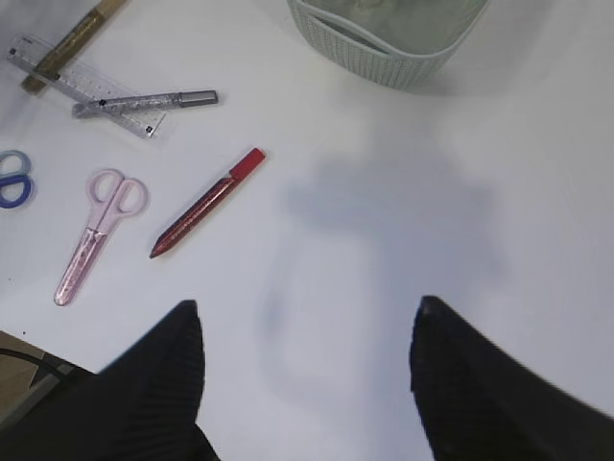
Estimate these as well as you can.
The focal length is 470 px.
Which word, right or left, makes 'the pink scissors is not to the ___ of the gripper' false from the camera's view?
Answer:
left
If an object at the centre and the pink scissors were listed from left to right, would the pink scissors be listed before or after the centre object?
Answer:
before
